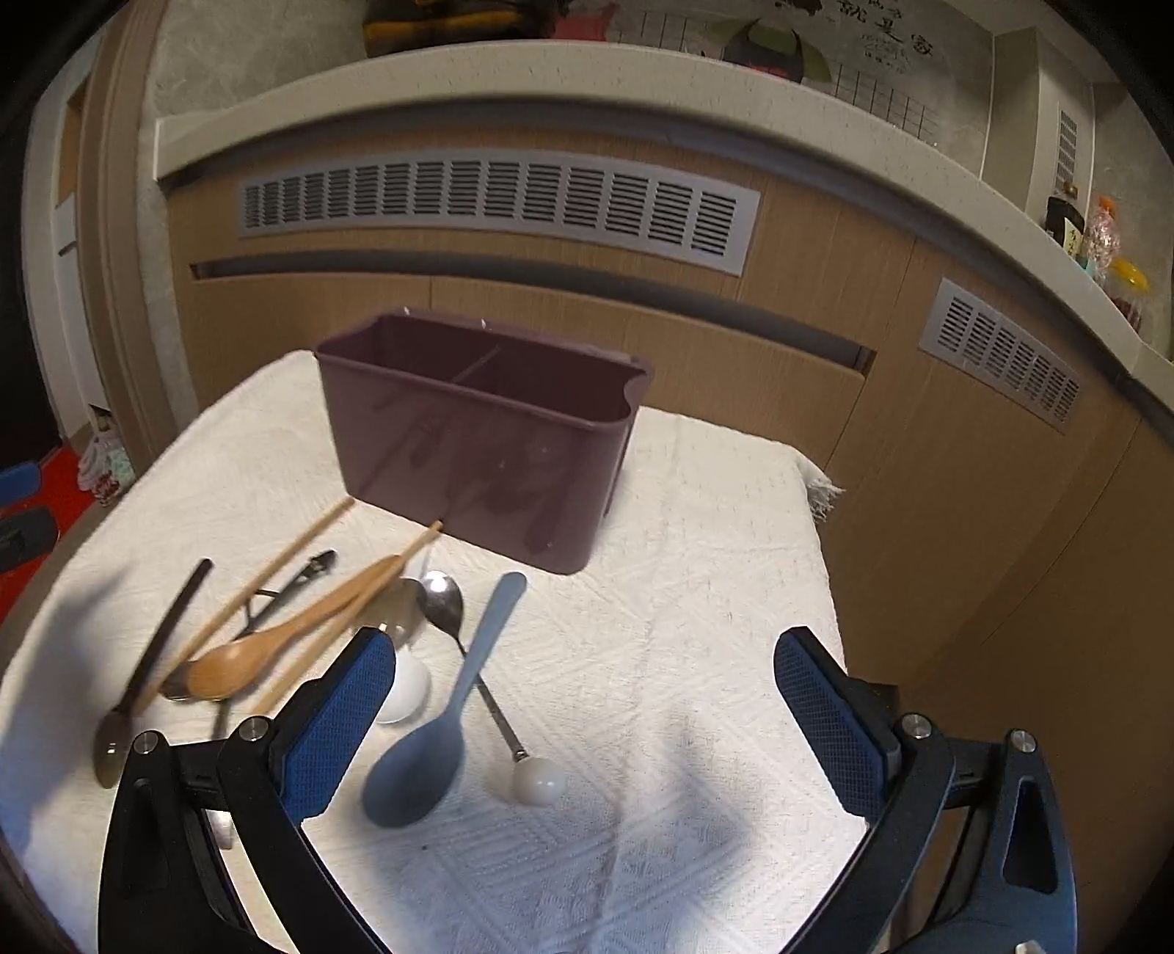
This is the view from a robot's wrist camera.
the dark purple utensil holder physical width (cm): 12.7
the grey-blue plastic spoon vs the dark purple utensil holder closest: grey-blue plastic spoon
